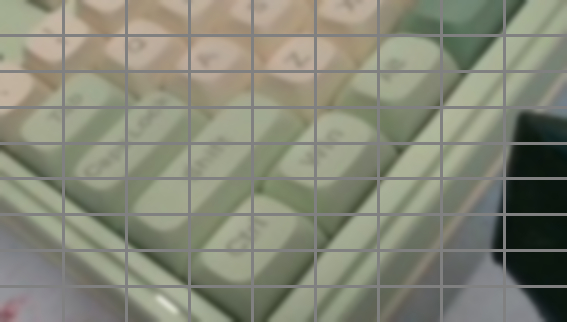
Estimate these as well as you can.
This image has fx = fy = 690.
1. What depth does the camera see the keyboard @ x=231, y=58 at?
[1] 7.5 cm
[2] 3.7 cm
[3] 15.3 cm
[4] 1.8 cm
3
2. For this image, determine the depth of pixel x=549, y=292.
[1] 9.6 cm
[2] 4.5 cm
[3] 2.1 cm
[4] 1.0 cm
1
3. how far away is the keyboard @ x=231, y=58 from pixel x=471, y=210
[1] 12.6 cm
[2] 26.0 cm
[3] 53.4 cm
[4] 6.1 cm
4
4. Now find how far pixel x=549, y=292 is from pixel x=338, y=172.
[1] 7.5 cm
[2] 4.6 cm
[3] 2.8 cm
2
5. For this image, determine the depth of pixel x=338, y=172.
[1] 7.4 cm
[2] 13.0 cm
2
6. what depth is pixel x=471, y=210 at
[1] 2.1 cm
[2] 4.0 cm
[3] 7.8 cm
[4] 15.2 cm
4
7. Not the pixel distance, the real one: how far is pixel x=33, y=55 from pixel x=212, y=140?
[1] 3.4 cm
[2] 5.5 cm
2
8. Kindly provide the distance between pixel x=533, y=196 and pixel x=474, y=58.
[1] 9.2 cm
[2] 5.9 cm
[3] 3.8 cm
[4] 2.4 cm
2
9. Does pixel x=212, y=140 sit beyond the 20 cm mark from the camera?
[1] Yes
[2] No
2
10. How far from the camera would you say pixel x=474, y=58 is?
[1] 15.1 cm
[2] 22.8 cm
1
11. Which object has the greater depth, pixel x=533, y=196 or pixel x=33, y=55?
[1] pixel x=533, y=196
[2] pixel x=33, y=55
2
